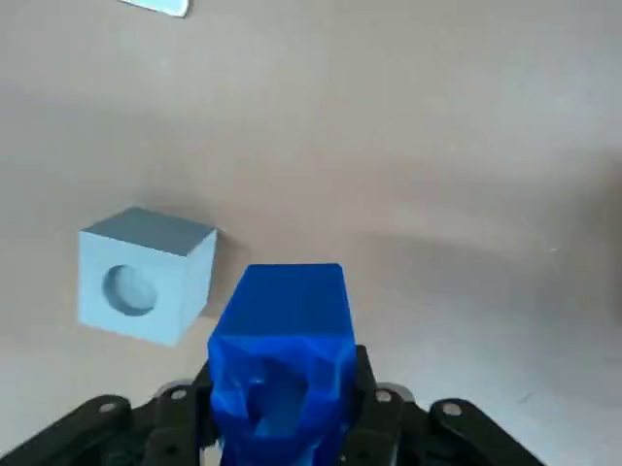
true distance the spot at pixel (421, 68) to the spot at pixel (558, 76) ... 0.11 meters
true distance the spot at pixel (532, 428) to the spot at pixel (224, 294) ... 0.38 meters
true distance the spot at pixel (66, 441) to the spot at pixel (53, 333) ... 0.44 meters
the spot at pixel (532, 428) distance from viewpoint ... 0.42 meters
